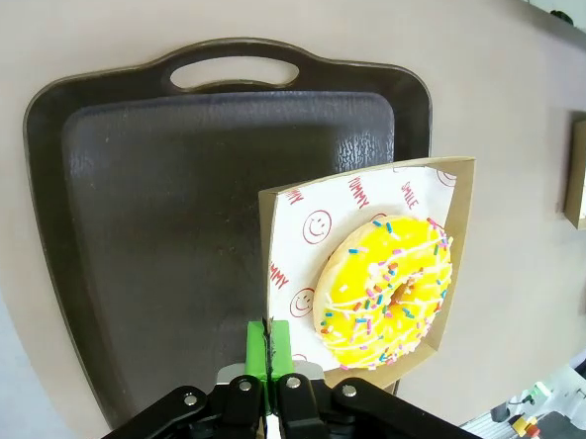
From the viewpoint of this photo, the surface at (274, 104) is 0.247 m away.
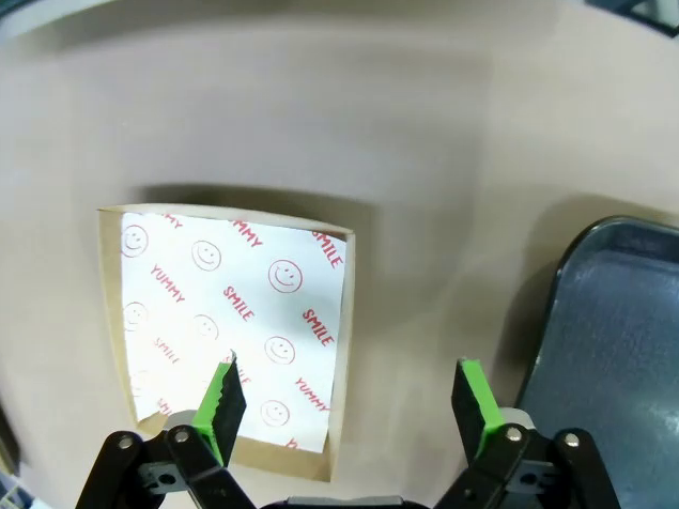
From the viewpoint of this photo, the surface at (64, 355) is 0.242 m away.
